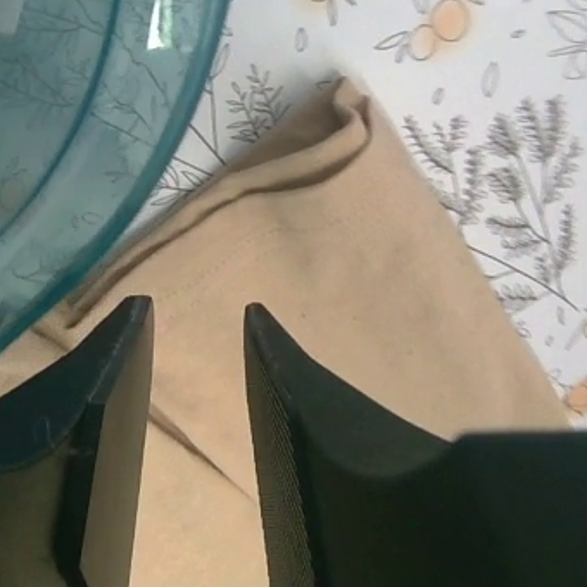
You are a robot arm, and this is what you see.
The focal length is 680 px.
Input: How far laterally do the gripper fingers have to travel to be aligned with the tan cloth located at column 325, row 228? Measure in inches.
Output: 1.5 in to the right
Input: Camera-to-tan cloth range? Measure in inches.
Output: 7.9 in
